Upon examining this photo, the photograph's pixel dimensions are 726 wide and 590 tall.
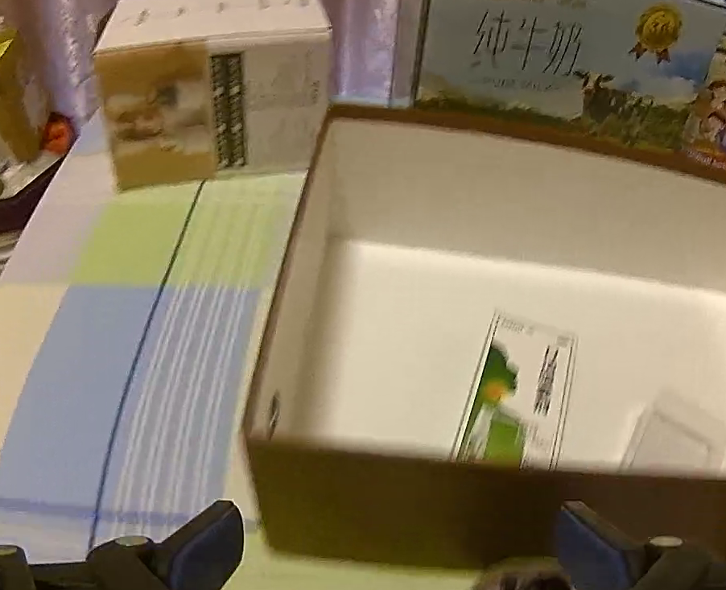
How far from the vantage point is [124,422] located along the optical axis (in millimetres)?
336

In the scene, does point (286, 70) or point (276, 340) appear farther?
point (286, 70)

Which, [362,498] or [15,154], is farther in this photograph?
[15,154]

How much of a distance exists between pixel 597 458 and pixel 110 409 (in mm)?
299

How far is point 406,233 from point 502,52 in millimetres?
173

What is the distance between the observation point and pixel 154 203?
47.9cm

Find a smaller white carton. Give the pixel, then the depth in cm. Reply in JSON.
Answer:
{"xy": [212, 84], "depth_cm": 43.6}

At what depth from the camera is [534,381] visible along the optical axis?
1.095 feet

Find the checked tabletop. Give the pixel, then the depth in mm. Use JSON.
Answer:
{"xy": [119, 370], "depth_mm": 361}

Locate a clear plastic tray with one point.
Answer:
(678, 435)

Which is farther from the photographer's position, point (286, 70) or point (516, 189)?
point (286, 70)

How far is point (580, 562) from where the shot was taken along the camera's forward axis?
0.368ft

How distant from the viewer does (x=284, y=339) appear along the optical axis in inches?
11.09

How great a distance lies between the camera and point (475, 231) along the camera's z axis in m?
0.433

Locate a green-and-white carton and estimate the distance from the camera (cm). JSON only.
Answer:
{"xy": [517, 398], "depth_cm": 32.5}

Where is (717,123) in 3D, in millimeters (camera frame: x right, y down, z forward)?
(370, -194, 540)

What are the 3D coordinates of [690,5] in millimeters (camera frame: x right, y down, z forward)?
(273, -259, 418)

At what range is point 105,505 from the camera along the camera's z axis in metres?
0.298

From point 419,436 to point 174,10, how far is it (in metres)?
0.396

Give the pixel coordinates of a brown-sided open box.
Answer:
(588,493)

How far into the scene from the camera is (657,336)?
405mm

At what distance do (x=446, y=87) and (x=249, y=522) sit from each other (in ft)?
1.195
